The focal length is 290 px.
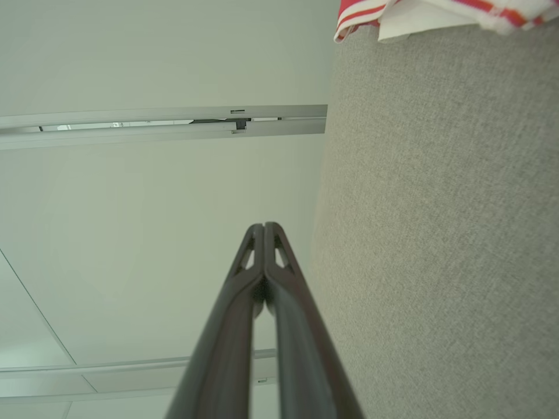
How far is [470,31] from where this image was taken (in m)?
0.167

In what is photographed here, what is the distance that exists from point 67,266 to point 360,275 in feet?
2.888

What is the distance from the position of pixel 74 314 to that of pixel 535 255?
3.847ft

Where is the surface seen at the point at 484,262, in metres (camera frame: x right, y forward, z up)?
(0.112, 0.166, -0.029)

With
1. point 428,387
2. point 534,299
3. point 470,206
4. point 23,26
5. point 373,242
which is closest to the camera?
point 534,299

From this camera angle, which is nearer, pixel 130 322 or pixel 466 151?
pixel 466 151

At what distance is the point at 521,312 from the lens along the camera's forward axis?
14.6 centimetres

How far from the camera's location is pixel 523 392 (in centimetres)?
14.6

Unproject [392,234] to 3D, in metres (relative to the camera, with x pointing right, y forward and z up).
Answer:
(0.096, 0.255, -0.021)

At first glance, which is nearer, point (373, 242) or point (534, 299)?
point (534, 299)

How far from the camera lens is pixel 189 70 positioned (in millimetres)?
636

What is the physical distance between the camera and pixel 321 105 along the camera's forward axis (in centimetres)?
72.1

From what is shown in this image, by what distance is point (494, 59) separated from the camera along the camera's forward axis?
0.153 meters

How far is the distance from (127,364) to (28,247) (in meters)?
0.623

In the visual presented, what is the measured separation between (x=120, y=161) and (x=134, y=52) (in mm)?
252

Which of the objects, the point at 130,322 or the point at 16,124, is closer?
the point at 16,124

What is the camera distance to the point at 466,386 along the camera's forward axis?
18.1 centimetres

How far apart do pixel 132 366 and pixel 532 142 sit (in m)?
1.359

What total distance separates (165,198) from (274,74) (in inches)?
16.41

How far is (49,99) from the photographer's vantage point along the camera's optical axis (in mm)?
606

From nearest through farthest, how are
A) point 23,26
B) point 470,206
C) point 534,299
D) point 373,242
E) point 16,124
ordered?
1. point 534,299
2. point 470,206
3. point 373,242
4. point 23,26
5. point 16,124

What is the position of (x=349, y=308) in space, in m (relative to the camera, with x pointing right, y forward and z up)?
(0.083, 0.355, -0.119)

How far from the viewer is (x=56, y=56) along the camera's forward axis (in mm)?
563
